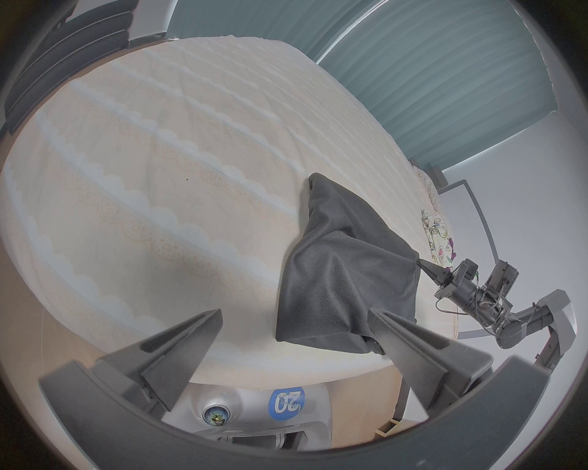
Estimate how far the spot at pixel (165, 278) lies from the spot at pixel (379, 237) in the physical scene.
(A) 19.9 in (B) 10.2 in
B
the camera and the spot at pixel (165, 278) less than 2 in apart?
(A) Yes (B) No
B
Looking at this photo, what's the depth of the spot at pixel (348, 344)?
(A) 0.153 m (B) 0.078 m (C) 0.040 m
A
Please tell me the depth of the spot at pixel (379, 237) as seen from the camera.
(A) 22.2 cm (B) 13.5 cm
A
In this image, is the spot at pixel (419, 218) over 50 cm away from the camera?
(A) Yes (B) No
A
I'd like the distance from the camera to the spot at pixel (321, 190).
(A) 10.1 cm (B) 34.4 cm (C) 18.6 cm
C
